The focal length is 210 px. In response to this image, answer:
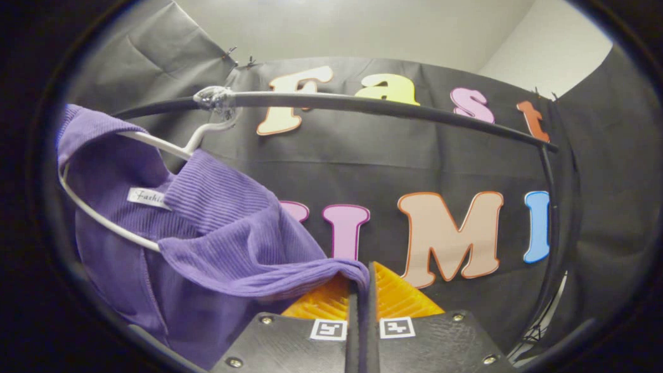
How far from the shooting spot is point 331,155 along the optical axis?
1.872 feet

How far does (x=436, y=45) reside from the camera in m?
1.431

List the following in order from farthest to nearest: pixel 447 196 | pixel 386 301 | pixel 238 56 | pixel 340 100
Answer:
pixel 238 56
pixel 447 196
pixel 340 100
pixel 386 301

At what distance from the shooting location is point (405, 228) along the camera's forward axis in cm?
47.6

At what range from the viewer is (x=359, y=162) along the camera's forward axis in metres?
0.550

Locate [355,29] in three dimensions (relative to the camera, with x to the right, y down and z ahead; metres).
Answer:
(0.152, -1.737, 1.399)

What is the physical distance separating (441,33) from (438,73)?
4.654 ft

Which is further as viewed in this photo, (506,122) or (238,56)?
(238,56)

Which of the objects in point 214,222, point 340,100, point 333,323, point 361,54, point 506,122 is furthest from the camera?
point 361,54

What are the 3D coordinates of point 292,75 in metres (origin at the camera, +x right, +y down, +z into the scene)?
(-0.182, -0.519, 0.722)

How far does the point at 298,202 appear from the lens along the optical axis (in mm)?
545

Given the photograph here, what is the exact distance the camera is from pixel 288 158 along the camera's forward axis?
1.932ft

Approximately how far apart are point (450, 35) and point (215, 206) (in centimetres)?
244.3

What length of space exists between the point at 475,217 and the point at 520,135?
351 mm

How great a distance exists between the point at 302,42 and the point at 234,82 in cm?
137.8

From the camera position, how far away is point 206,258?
123 millimetres

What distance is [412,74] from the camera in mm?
700

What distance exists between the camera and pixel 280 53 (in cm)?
170.9

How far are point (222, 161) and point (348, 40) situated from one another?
1907mm

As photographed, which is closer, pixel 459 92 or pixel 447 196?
pixel 447 196

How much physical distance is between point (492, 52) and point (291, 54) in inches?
91.04

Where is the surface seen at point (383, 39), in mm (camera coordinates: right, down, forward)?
(455, -1700, 1494)
